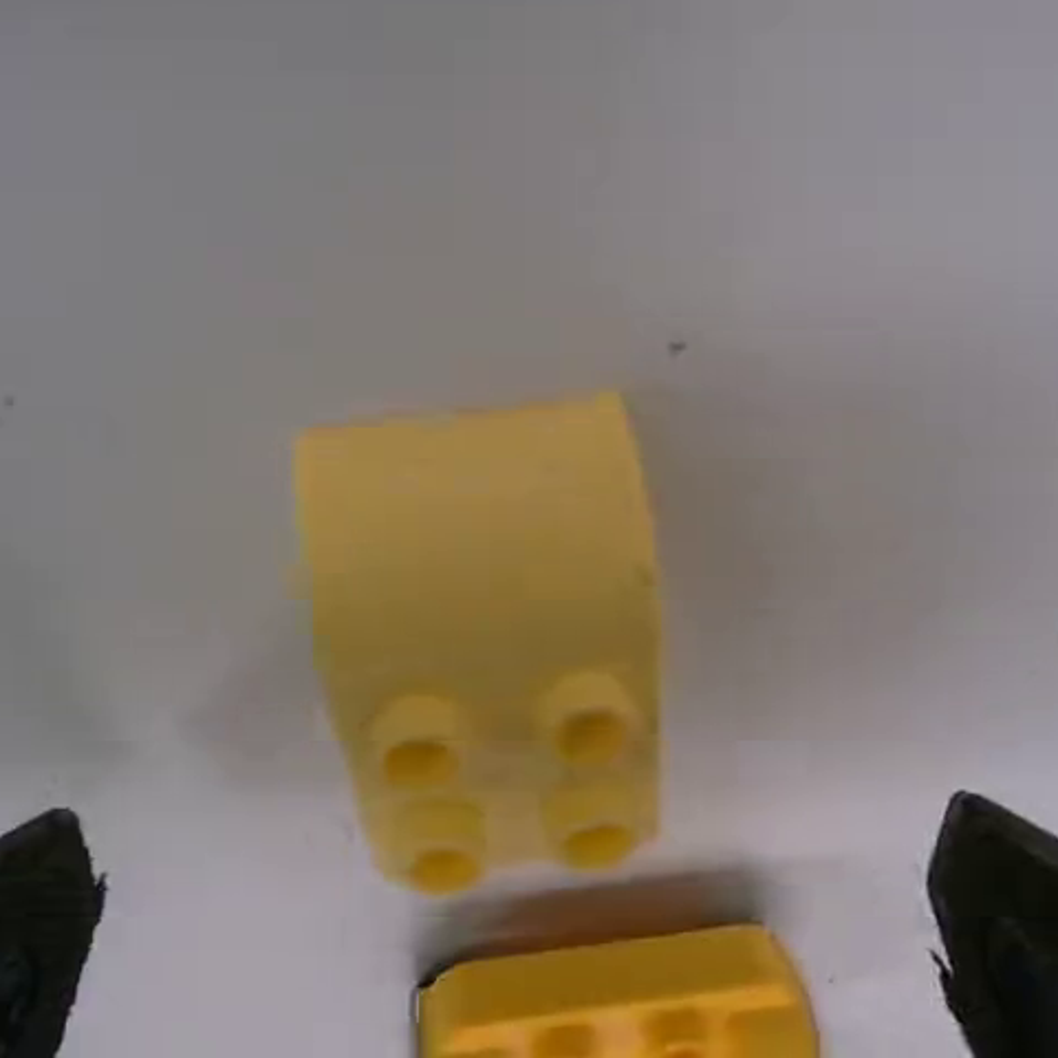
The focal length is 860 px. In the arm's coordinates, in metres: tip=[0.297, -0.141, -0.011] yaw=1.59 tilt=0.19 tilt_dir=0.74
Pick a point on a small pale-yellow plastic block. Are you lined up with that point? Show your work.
Small pale-yellow plastic block: at (481, 552)
Going straight down, the gripper lands at: (512, 849)
Offset right in the image ≈ -0.002 m
Offset up in the image ≈ 0.037 m
Image right, in the arm's axes = (cos(yaw), sin(yaw)) = (cos(1.59), sin(1.59)) = (-0.019, 1.000)
Image up, in the arm's axes = (-sin(yaw), cos(yaw)) = (-1.000, -0.019)
Move = offset right · image right + offset up · image up = -0.002 · (-0.019, 1.000) + 0.037 · (-1.000, -0.019) = (-0.037, -0.003) m
Target = tip + move = (0.297, -0.141) + (-0.037, -0.003) = (0.260, -0.144) m
Length of the move = √((-0.037)² + (-0.003)²) = 0.037 m
Lined up (within 0.02 m)? 0.037 ≥ 0.02, so no
